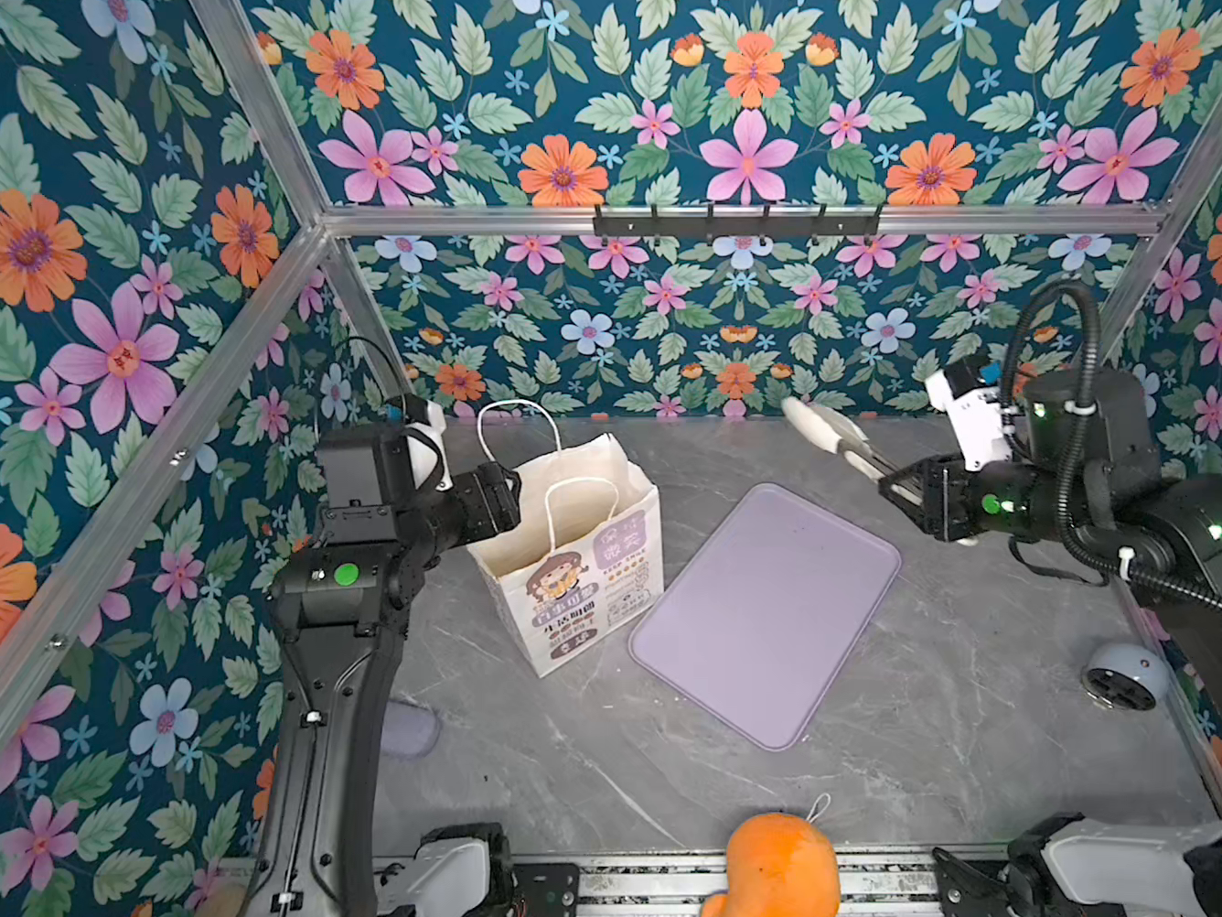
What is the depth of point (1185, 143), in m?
0.885
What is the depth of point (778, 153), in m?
0.886
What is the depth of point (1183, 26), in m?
0.777
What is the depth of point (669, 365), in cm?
117.6
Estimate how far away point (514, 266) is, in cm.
102.3
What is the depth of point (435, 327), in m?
1.114
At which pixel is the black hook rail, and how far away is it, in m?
(656, 225), 0.936 m
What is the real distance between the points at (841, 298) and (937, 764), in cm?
69.7
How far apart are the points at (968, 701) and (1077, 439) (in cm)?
57.4
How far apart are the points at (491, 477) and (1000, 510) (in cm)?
44.6
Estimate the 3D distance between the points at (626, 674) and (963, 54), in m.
0.890
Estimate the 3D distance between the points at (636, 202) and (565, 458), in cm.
38.3
